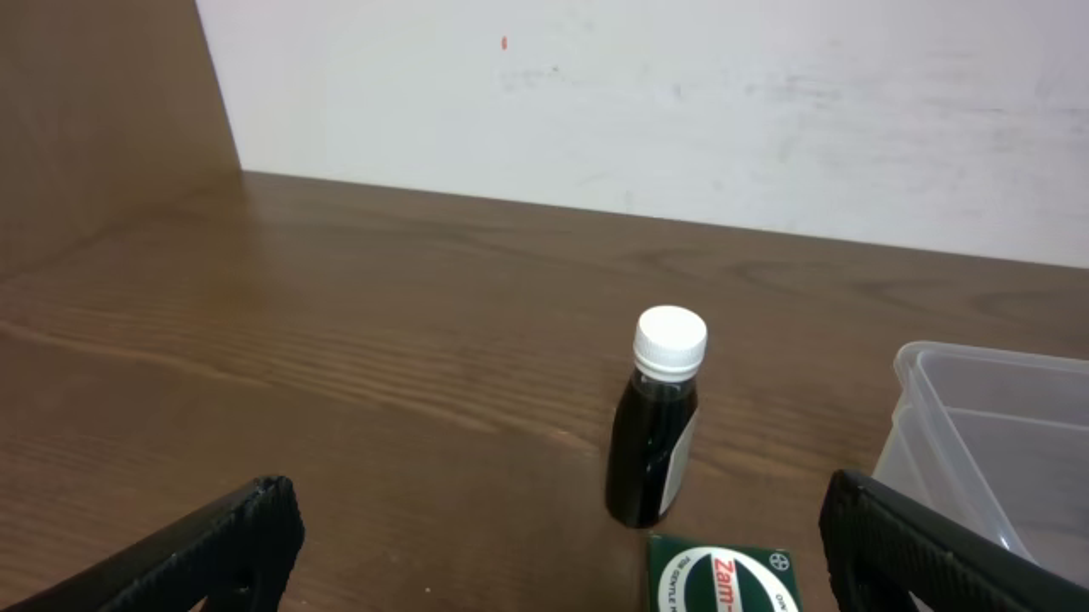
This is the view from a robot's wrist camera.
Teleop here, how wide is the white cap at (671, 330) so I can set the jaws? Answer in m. 0.028m
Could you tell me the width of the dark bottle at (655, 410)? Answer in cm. 3.5cm
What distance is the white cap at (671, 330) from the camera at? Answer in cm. 23.0cm
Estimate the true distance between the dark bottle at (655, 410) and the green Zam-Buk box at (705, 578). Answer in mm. 71mm
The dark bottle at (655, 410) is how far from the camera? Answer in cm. 24.0cm
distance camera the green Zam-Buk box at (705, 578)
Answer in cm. 22.6cm
